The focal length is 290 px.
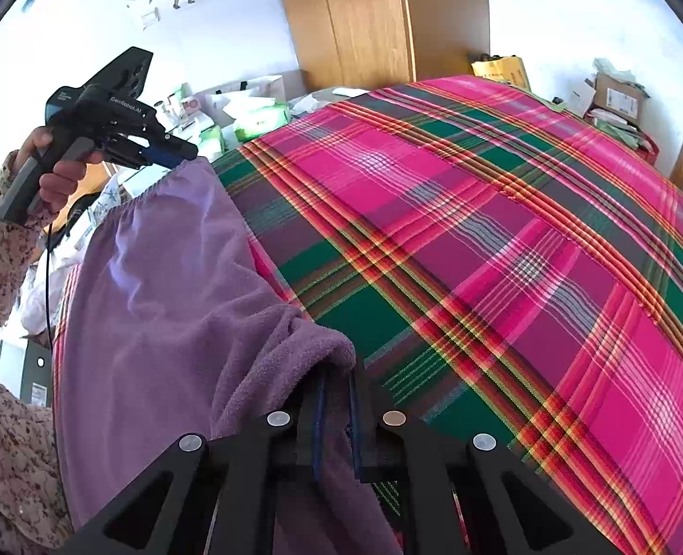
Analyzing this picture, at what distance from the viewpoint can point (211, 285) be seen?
162mm

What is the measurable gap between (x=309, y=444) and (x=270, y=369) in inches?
1.43

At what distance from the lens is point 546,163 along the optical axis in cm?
20.7

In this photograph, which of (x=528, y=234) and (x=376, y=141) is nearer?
(x=528, y=234)

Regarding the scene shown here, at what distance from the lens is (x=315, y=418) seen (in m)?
0.08

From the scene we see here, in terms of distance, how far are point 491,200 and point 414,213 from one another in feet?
0.20

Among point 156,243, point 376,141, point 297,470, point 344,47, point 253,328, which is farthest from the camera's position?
point 344,47

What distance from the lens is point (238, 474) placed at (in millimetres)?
53

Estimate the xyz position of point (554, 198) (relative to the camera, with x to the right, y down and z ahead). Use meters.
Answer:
(0.171, -0.065, 0.179)

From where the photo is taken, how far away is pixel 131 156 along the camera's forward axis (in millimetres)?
244

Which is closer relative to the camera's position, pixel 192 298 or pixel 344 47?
pixel 192 298

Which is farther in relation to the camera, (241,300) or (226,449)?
(241,300)

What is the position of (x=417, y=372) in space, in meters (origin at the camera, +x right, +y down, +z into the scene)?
(0.035, 0.044, 0.126)

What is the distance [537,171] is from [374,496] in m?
0.27

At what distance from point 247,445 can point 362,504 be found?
6.0 cm

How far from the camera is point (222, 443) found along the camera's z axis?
6.7 centimetres

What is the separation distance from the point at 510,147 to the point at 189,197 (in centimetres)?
30.5

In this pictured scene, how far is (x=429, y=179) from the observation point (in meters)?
0.21

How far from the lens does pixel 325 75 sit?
45.60 inches

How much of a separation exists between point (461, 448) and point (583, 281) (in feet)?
0.47

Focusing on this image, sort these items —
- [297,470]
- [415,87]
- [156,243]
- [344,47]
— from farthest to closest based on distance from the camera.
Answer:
[344,47], [415,87], [156,243], [297,470]

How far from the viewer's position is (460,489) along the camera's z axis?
0.195 ft

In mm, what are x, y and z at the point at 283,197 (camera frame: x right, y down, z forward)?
(-48, -65, 227)
